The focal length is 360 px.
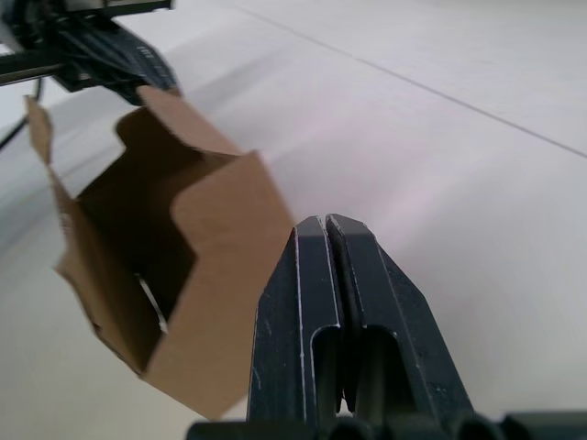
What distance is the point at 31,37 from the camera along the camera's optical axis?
0.177m

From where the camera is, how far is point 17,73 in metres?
0.177

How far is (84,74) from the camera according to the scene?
0.619 ft

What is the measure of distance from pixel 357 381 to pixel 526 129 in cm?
24.1

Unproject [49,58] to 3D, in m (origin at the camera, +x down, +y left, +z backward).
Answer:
(-0.082, 0.126, -0.183)

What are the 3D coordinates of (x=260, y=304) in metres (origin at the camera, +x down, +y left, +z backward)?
(0.016, 0.006, -0.067)

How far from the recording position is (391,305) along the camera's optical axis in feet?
0.202

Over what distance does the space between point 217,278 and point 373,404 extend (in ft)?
0.167

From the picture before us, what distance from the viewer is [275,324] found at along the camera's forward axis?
0.062 meters

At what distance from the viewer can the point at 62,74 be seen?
0.629ft

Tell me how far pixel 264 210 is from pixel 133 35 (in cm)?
14.3

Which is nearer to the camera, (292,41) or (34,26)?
(34,26)

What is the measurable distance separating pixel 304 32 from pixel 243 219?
34.6cm

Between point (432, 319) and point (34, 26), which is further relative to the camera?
point (34, 26)

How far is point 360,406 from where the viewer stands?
6.4cm

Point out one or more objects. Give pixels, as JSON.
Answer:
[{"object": "box", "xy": [184, 266]}]

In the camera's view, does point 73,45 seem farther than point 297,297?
Yes

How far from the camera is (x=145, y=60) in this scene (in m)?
0.170
